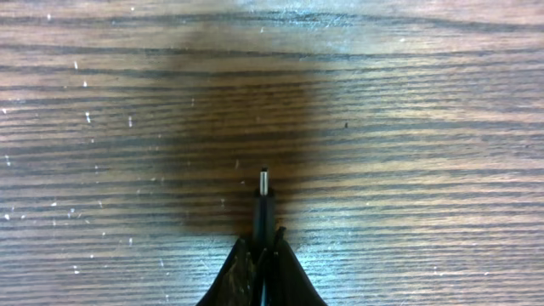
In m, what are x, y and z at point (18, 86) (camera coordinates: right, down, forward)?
(-0.076, -0.020, 0.083)

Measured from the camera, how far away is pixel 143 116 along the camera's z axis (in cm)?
8.7

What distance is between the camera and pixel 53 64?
0.082 m

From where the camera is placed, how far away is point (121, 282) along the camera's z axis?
0.339 ft

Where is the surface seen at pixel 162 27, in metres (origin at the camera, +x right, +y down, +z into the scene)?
(-0.031, -0.036, 0.080)

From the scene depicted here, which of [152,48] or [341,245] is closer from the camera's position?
[152,48]

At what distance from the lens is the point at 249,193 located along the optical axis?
0.311 feet

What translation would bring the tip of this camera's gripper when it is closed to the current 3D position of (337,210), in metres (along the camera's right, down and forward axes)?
(0.024, -0.014, 0.003)

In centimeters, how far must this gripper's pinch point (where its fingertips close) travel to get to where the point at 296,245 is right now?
1.2

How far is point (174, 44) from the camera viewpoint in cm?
8.1

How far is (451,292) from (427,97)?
0.262 feet

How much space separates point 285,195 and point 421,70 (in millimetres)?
59

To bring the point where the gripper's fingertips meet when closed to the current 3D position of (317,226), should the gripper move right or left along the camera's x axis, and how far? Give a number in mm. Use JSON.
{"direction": "right", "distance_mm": 17}

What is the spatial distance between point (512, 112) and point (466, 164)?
21mm

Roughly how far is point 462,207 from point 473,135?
0.088 ft

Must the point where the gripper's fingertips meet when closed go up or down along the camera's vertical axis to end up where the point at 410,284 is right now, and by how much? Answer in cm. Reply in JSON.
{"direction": "down", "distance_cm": 1.7}

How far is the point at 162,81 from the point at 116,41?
1.7cm

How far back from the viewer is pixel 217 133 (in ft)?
0.291

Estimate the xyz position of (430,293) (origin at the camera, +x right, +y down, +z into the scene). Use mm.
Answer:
(64, 57, 109)

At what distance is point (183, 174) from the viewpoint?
92 mm

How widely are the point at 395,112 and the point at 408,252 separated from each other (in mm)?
54

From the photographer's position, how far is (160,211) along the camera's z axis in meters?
0.096

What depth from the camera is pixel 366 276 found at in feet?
0.346
